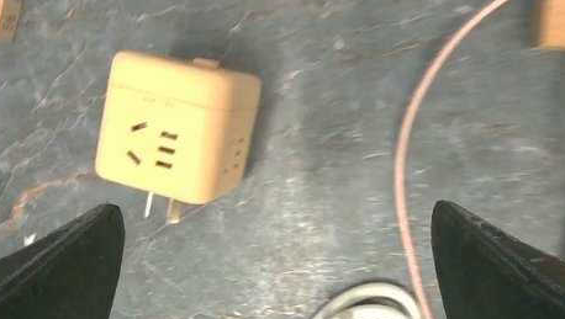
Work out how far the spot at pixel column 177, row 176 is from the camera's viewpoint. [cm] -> approximately 22.7 cm
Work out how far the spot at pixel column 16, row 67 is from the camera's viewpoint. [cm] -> approximately 30.3 cm
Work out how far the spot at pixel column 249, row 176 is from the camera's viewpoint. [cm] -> approximately 27.8 cm
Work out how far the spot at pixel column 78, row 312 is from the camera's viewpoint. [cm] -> approximately 11.6 cm
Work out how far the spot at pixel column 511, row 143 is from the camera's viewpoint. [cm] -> approximately 24.7 cm
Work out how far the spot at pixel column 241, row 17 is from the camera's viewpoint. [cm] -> approximately 26.9 cm
